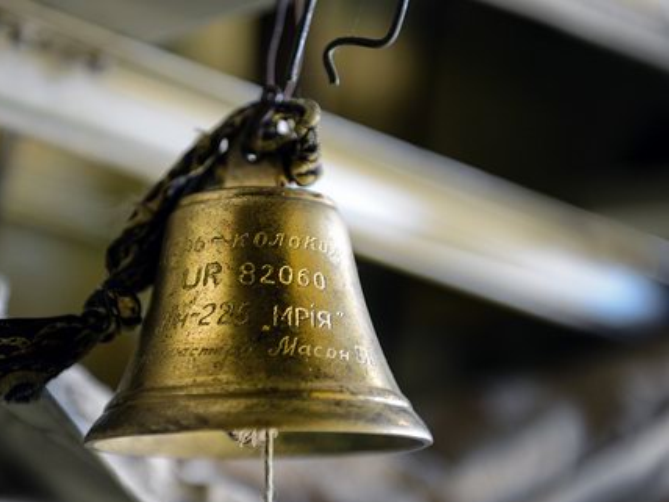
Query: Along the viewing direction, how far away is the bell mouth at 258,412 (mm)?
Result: ~546 mm
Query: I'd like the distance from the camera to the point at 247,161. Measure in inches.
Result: ~24.4 in
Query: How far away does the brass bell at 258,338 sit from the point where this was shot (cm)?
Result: ~56.8 cm
